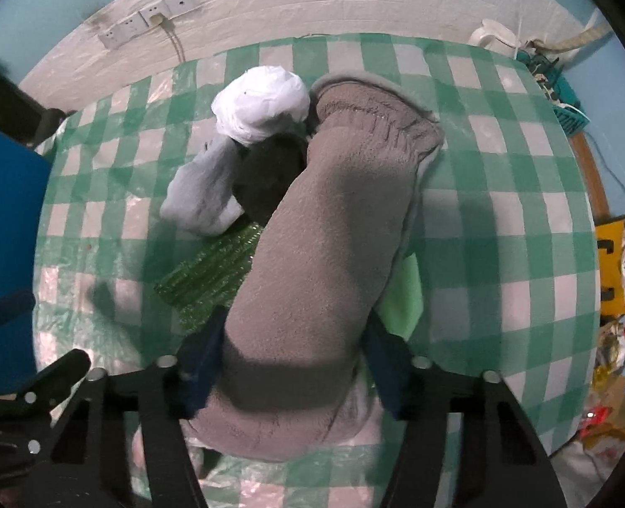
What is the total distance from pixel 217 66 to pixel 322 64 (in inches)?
3.73

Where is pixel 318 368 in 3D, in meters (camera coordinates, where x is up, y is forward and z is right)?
(-0.044, 0.092, 0.003)

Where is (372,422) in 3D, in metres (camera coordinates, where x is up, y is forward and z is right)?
(-0.110, 0.139, 0.041)

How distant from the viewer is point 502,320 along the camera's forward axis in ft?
0.48

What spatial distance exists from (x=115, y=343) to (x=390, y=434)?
221mm

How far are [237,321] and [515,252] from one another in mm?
194

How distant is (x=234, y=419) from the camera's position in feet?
0.29

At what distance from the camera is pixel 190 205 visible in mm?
138

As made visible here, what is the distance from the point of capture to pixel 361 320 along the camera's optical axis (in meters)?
0.10

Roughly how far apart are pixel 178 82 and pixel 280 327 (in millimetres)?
239

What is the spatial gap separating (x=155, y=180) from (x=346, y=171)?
0.17m

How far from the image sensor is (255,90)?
0.343ft

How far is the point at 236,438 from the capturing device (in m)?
0.09

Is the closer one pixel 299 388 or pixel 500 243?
pixel 299 388

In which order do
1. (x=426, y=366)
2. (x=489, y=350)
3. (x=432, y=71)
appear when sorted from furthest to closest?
(x=432, y=71) → (x=489, y=350) → (x=426, y=366)

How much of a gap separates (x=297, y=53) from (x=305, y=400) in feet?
0.80

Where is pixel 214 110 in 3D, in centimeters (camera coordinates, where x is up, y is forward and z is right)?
(8.9, 13.4, -6.0)

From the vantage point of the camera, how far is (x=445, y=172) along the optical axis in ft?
0.55

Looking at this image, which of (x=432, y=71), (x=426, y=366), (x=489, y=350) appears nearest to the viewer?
(x=426, y=366)

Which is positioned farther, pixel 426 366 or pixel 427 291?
pixel 427 291

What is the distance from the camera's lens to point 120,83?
57.9 centimetres

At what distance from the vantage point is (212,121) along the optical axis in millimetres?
181

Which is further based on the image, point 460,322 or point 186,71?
point 186,71
